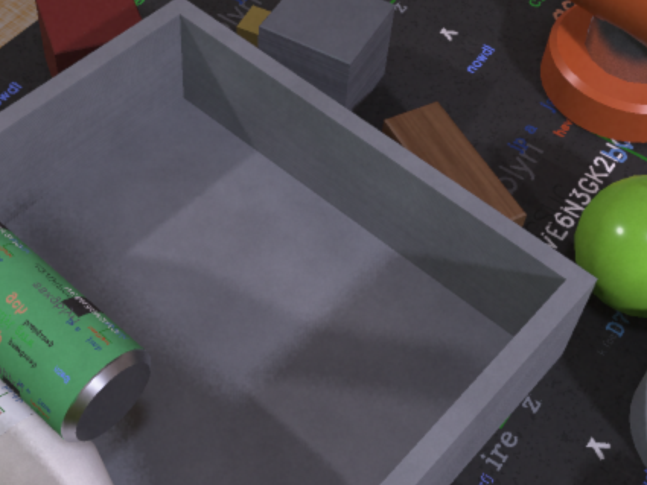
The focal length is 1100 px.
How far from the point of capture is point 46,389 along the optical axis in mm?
483

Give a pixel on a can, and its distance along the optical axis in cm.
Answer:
(17, 315), 49.2 cm

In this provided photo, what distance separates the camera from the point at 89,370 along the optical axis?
48.0cm

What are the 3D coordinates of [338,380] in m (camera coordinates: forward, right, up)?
(0.594, 0.008, -0.075)

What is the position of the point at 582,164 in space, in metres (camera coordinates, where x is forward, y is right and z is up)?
(0.703, 0.166, 0.050)

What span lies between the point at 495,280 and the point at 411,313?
5.4cm

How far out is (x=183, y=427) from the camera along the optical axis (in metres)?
0.572

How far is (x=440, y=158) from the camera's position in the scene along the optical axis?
65.0 centimetres

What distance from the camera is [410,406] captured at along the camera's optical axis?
1.928ft

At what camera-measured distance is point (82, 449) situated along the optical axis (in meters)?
0.507

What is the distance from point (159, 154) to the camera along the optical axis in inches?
26.76

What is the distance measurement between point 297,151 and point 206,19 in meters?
0.096

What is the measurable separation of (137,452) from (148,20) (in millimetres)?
252

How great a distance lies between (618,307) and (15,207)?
1.141 feet

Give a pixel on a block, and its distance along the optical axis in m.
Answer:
[331, 37], 0.666 m

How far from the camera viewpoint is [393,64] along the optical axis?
0.745 m
